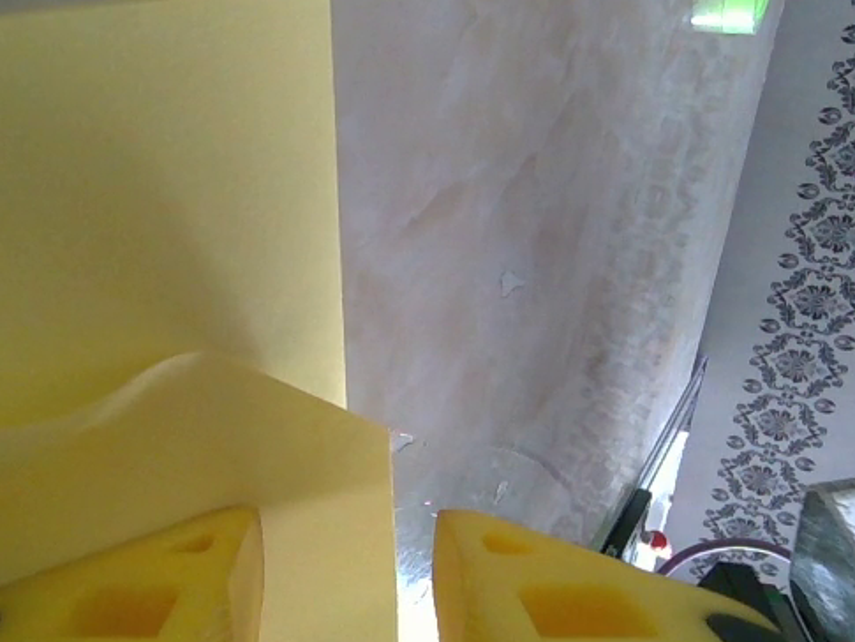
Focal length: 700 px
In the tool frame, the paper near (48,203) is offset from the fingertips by 1.1 inches to the left, 2.0 inches up and 0.4 inches back.
